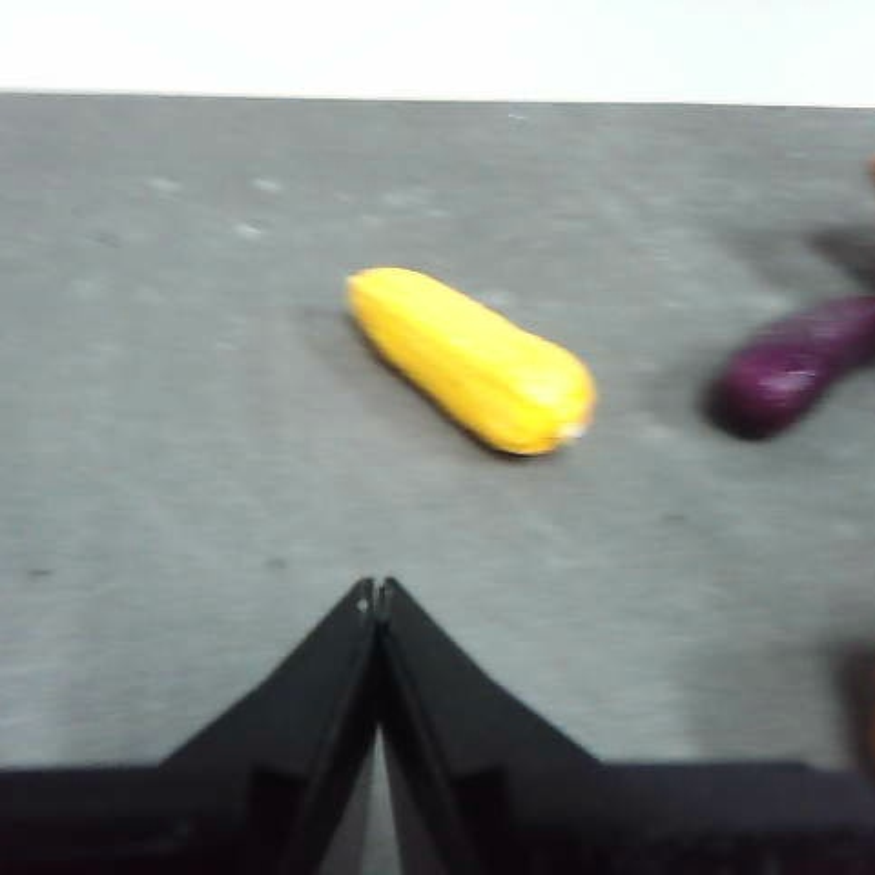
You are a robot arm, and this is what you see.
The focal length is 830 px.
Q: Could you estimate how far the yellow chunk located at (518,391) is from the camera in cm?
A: That's 30.0 cm.
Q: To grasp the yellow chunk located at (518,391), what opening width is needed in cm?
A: Around 4.5 cm, I'd say.
